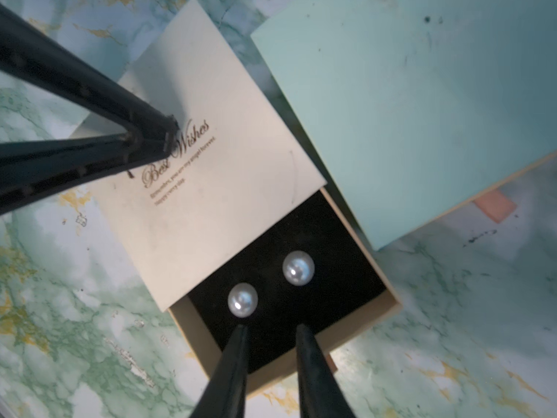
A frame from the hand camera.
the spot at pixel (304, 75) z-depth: 9.3 centimeters
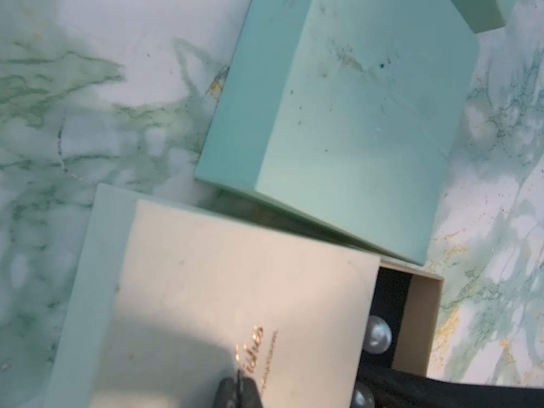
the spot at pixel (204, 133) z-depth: 12.1 centimeters
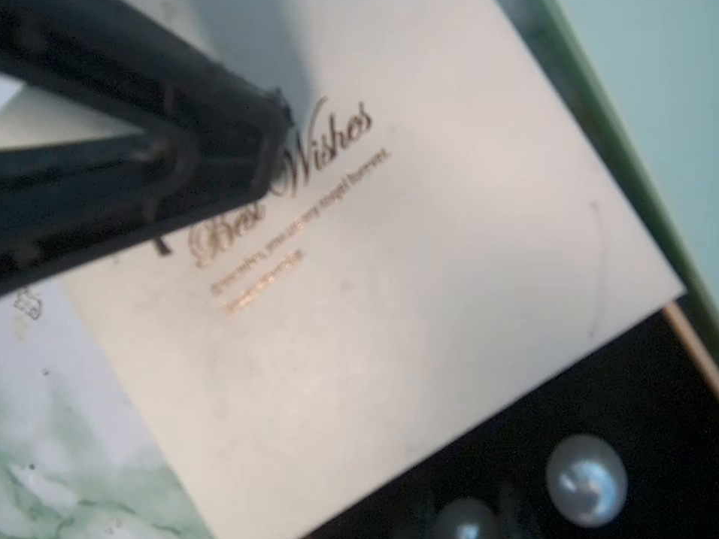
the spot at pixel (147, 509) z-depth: 15.7 centimeters
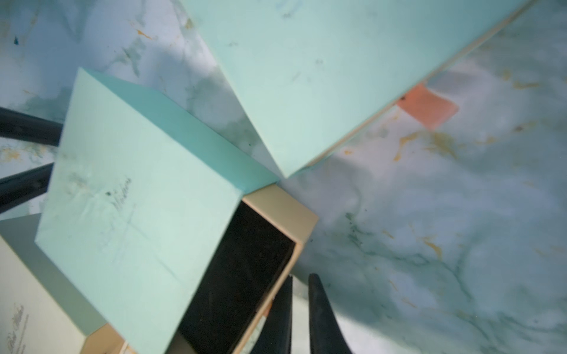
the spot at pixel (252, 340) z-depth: 6.1 centimeters
